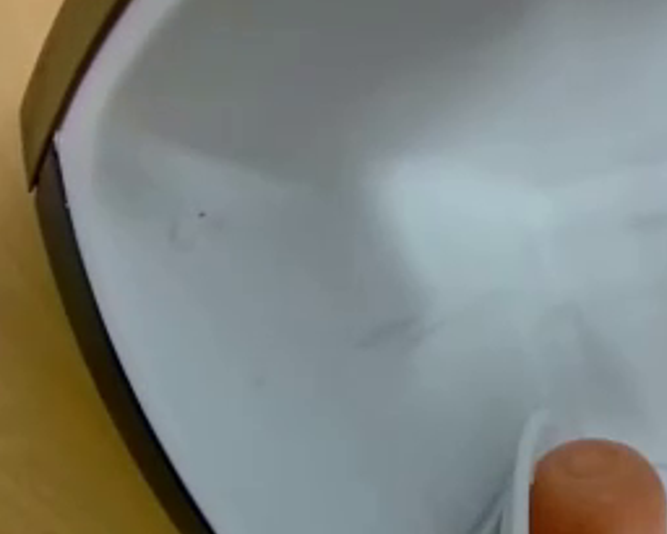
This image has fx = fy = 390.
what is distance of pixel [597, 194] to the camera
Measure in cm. 17.6 cm or so.
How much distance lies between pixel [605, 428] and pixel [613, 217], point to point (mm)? ~128 mm
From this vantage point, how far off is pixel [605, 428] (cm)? Depth: 18.1 cm.
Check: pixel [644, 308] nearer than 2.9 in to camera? nope
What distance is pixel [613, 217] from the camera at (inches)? The camera is 6.8 in from pixel [613, 217].
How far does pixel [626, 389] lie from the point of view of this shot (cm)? Its depth is about 17.2 cm.
